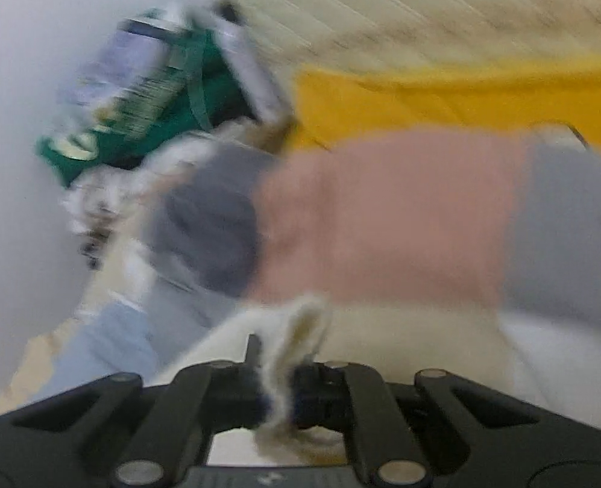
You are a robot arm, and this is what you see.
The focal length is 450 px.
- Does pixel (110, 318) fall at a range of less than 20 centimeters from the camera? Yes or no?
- no
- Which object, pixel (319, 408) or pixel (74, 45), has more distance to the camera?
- pixel (74, 45)
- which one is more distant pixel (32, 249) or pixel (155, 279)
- pixel (32, 249)
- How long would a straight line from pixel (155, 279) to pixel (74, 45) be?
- 82.6 centimeters
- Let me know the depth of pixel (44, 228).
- 95.0 centimeters
